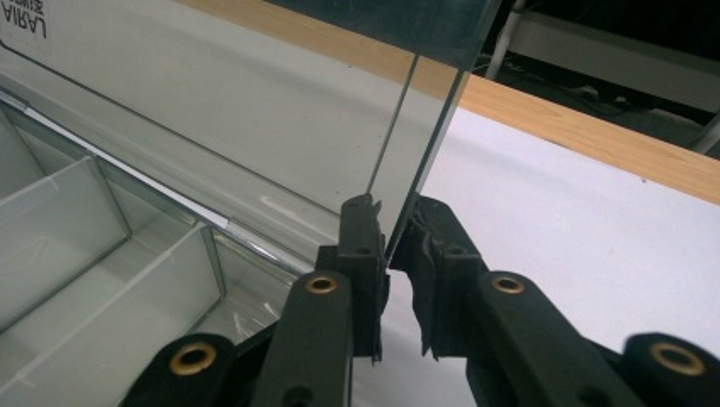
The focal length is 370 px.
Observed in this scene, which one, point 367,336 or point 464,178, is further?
point 464,178

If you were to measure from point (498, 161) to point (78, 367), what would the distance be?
0.669 ft

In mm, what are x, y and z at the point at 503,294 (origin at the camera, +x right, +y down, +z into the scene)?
(26, 16, 66)

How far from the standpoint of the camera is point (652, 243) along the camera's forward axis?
0.604ft

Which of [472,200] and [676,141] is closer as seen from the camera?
[472,200]

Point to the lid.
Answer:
[253, 109]

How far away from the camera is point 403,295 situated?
14.6 centimetres

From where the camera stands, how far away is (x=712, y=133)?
4.051 ft

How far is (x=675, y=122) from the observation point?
165.2cm

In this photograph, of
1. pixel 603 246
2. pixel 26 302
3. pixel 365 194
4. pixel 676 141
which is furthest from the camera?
pixel 676 141

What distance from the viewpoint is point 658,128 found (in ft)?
5.27

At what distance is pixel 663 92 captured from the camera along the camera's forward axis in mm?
1304

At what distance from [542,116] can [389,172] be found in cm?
24.8

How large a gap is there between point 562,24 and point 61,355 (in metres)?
1.59

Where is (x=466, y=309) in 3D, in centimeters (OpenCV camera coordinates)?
(2.1, 2.1, 7.4)

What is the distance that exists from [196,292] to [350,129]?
0.07 m

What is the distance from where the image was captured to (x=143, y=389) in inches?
1.99

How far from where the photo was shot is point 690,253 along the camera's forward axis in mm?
183
